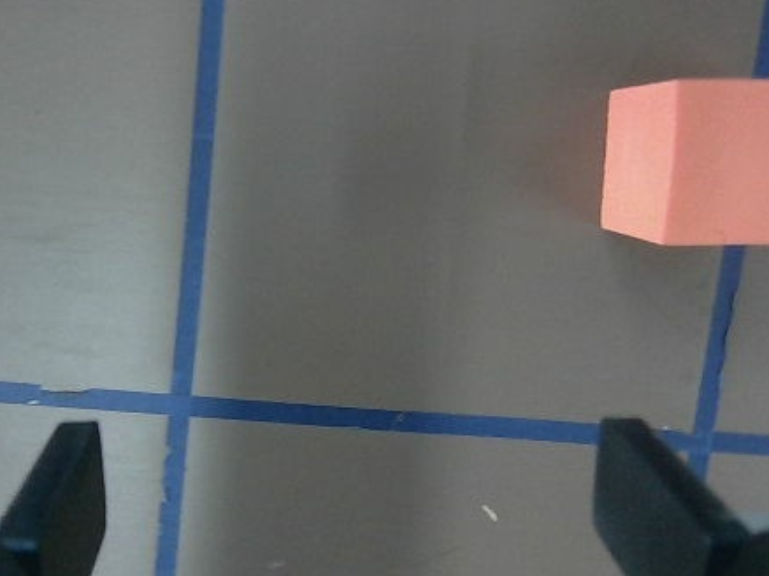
Prompt: How far ahead along the tool axis is the block at 717,162 from the TCP in m? No need to be exact.
Response: About 0.15 metres.

Prompt: I need to line up with the block at 717,162. How far sideways in m? No need to be exact.
Response: 0.14 metres right.

Prompt: How much should the hand move up or down, in its own frame, to line up with the block at 717,162 in m? No need to be exact.
Response: 0.04 metres up.

